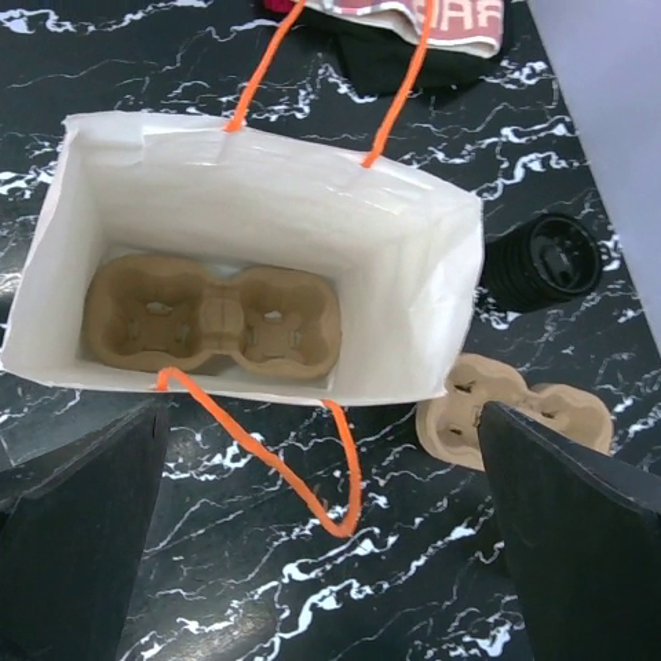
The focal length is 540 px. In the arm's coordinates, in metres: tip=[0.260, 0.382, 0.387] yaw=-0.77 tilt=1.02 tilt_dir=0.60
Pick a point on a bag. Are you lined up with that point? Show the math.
Bag: pixel (254, 207)
Spot straight below the gripper: (202, 401)
Gap right in the picture ≈ 0.015 m
Gap up in the picture ≈ 0.127 m
Picture right, in the arm's axes = (cos(yaw), sin(yaw)) = (cos(-0.77), sin(-0.77)) = (0.718, -0.696)
Picture up, in the arm's axes = (-sin(yaw), cos(yaw)) = (0.696, 0.718)
Move = gap right × picture right + gap up × picture up = 0.015 × (0.718, -0.696) + 0.127 × (0.696, 0.718) = (0.099, 0.081) m
Target = tip + move = (0.260, 0.382) + (0.099, 0.081) = (0.359, 0.463) m
Distance to move = √(0.099² + 0.081²) = 0.128 m
Lined up (within 0.02 m)? 0.128 ≥ 0.02, so no
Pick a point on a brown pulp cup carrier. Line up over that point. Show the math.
Brown pulp cup carrier: pixel (214, 316)
Spot straight below the gripper: (202, 401)
Gap right in the picture ≈ 0.002 m
Gap up in the picture ≈ 0.071 m
Picture right, in the arm's axes = (cos(yaw), sin(yaw)) = (cos(-0.77), sin(-0.77)) = (0.718, -0.696)
Picture up, in the arm's axes = (-sin(yaw), cos(yaw)) = (0.696, 0.718)
Move = gap right × picture right + gap up × picture up = 0.002 × (0.718, -0.696) + 0.071 × (0.696, 0.718) = (0.051, 0.050) m
Target = tip + move = (0.260, 0.382) + (0.051, 0.050) = (0.311, 0.432) m
Distance to move = √(0.051² + 0.050²) = 0.071 m
Lined up before moving (within 0.02 m)? 0.071 ≥ 0.02, so no
